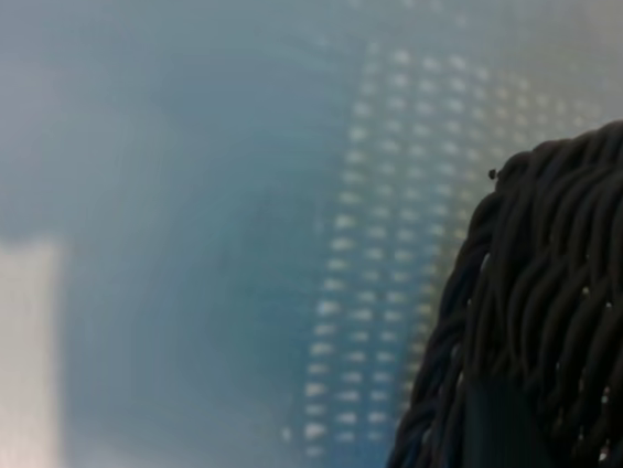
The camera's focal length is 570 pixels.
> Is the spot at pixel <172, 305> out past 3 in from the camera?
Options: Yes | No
Yes
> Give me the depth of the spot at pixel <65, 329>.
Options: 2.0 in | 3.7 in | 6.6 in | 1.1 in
6.6 in
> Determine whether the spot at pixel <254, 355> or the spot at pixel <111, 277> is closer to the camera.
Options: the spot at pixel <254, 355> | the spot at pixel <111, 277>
the spot at pixel <111, 277>
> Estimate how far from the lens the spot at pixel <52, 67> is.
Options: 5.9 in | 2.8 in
5.9 in
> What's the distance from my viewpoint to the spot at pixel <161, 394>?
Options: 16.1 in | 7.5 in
7.5 in
